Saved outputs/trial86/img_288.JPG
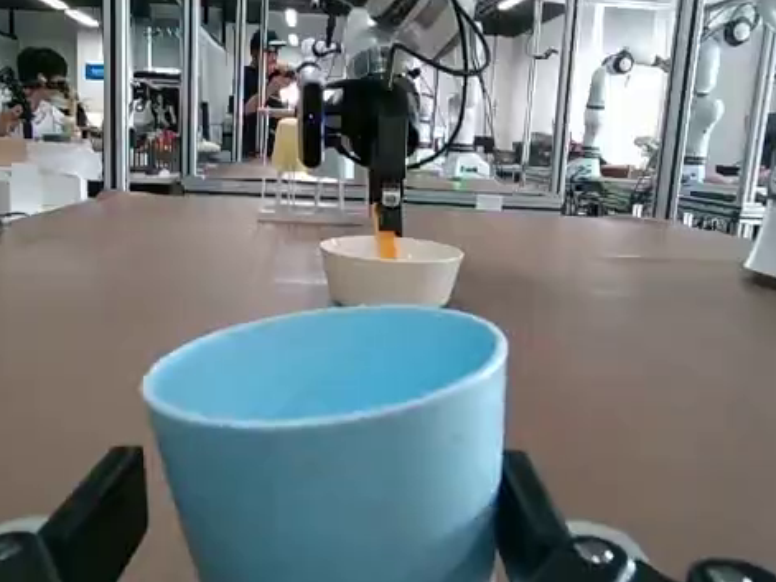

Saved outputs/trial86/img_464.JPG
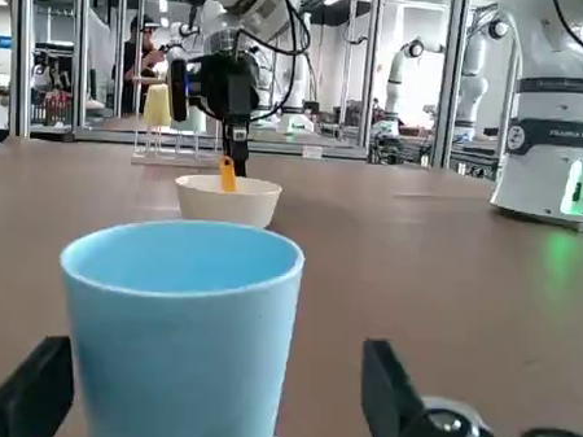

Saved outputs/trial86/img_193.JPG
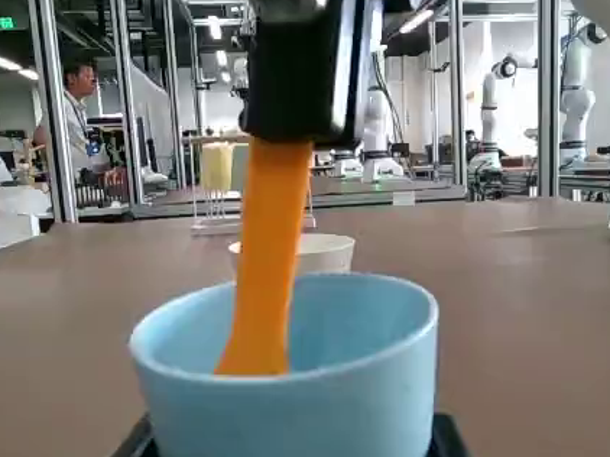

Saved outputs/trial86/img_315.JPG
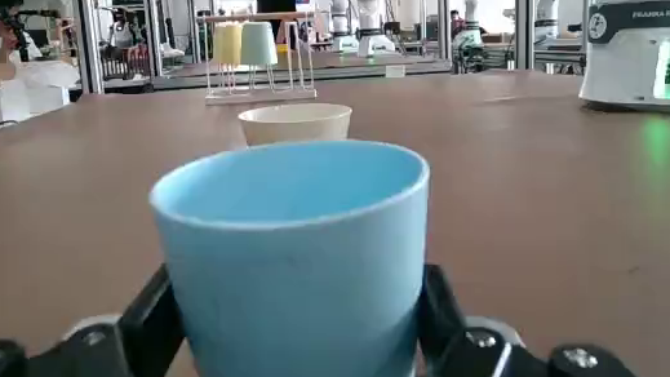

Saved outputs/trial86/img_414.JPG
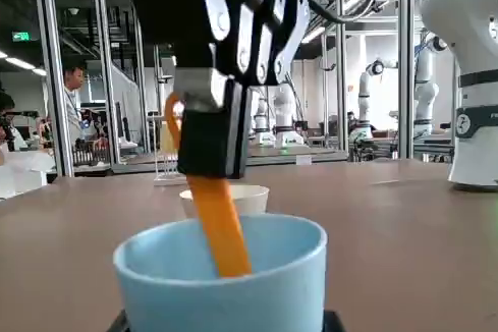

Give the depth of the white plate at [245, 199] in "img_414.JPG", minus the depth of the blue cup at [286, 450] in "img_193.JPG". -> 0.382 m.
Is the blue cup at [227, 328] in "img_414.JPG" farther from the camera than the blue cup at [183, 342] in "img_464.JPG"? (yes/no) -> No.
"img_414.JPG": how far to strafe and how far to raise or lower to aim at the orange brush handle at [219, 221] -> Left 0.004 m, up 0.042 m.
